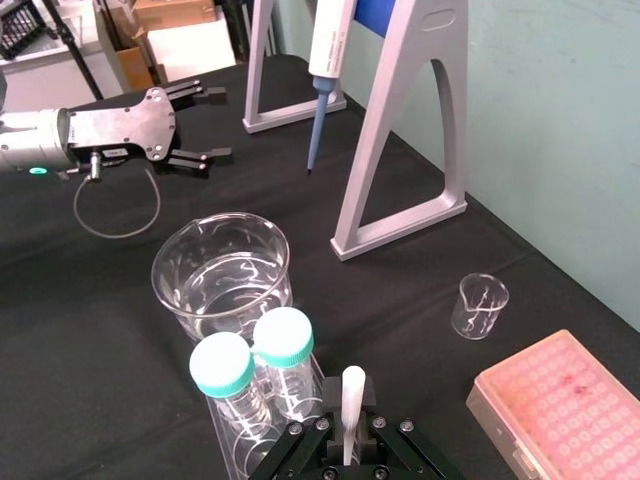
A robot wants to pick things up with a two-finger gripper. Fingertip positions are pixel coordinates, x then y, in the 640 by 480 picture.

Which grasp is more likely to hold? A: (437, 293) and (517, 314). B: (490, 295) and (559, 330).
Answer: A

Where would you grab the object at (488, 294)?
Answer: [[443, 295], [510, 325]]

